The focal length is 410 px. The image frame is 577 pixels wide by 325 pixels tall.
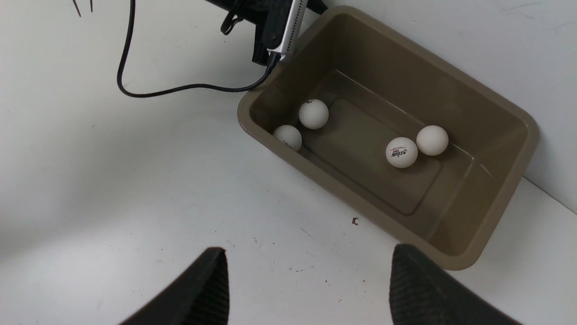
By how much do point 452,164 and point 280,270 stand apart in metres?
0.279

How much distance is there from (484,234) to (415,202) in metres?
0.119

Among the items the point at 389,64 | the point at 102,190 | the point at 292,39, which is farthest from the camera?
the point at 389,64

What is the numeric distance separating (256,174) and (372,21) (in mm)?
247

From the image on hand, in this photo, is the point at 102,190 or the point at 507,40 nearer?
the point at 507,40

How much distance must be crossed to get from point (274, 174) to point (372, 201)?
133mm

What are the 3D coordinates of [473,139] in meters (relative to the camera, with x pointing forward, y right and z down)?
(0.550, 0.237, -0.041)

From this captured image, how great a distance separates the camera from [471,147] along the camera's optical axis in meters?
0.562

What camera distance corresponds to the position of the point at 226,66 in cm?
59.6

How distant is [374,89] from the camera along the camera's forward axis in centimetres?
59.7

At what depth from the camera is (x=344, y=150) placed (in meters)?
0.558

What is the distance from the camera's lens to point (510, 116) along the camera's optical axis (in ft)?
1.608

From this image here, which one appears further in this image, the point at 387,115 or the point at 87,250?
the point at 387,115

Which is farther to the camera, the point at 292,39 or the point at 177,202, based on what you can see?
the point at 177,202

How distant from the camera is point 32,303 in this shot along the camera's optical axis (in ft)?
1.461

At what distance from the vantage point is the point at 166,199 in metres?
0.507

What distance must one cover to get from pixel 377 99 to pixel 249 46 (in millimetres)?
207

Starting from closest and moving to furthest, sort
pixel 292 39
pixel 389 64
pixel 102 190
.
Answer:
pixel 292 39
pixel 102 190
pixel 389 64

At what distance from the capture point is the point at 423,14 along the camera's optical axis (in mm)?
496

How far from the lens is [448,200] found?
0.544m

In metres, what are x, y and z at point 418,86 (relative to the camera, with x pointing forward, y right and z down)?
(0.545, 0.161, -0.111)

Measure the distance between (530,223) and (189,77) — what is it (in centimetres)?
50.5

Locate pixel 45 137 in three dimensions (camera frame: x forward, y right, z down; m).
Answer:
(0.525, -0.321, -0.042)
